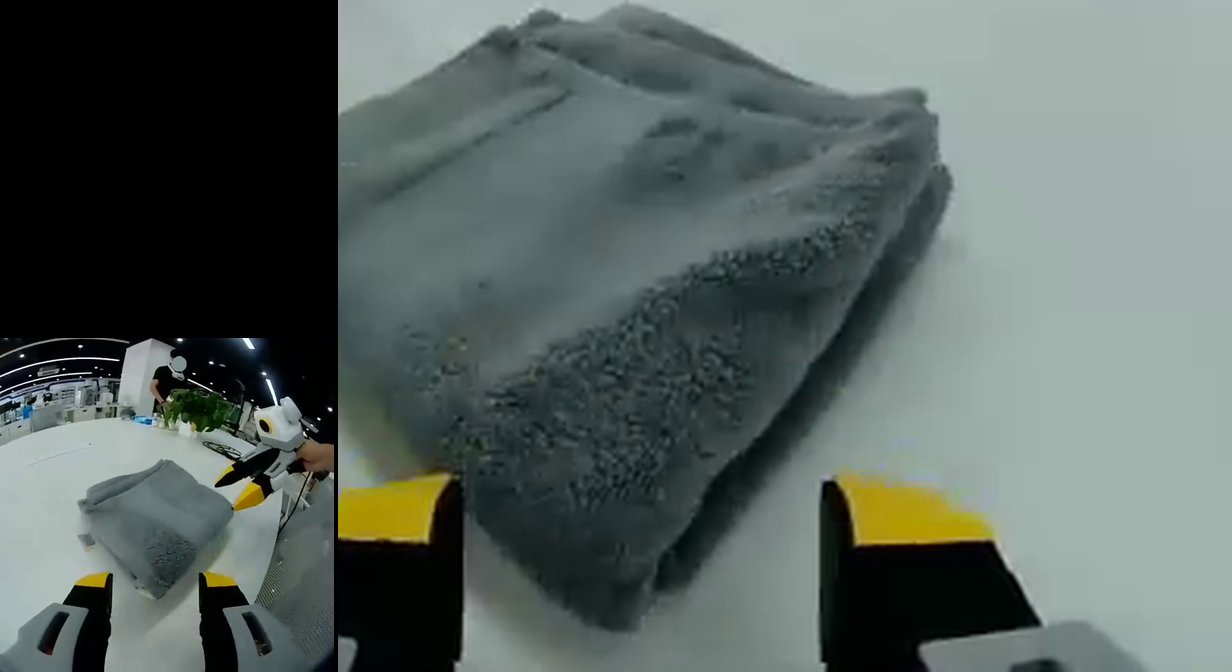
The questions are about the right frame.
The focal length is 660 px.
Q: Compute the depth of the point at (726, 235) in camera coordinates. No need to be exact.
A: 16 centimetres
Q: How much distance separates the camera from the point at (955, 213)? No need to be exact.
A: 23 centimetres
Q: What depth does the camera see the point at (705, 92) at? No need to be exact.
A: 21 centimetres
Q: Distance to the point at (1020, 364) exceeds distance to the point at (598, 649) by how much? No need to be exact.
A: 4 centimetres
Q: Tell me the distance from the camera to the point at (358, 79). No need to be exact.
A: 28 centimetres
